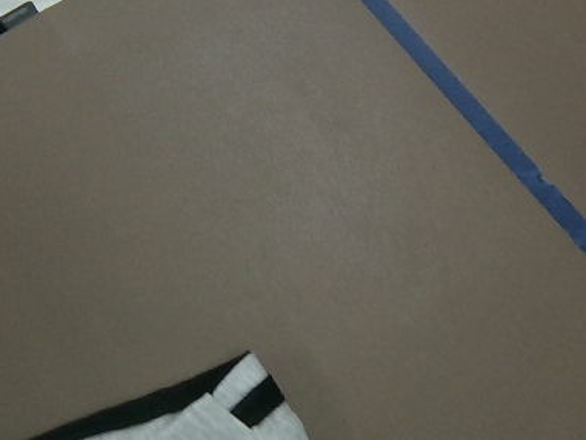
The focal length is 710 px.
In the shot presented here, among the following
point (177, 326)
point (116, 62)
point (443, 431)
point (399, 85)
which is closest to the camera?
point (443, 431)

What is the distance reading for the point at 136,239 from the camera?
12.69 inches

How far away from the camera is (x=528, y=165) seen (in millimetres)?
308

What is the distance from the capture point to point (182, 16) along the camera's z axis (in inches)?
14.67

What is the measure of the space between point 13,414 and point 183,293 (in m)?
0.09

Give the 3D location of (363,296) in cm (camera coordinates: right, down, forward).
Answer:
(2.9, 3.2, 29.4)

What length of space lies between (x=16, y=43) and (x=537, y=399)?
30.8 centimetres

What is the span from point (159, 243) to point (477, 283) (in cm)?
14.0

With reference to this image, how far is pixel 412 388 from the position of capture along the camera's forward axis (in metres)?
0.28

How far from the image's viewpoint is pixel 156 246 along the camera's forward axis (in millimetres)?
319

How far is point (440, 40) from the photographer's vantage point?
0.34 meters

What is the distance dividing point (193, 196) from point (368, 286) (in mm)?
92

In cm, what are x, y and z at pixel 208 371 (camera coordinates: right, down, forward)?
(-3.5, 6.2, 28.9)

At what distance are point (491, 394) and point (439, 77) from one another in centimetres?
14.9

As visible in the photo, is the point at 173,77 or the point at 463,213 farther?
the point at 173,77

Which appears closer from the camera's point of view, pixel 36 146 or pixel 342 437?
pixel 342 437

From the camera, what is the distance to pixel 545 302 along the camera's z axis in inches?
11.07

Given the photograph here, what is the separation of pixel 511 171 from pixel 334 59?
101 mm

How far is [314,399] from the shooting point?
0.28 meters

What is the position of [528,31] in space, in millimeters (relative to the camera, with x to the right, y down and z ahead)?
(111, -89, 337)

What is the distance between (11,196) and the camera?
1.125ft

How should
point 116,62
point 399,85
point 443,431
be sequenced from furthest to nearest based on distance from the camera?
1. point 116,62
2. point 399,85
3. point 443,431

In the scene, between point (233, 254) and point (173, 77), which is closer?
point (233, 254)
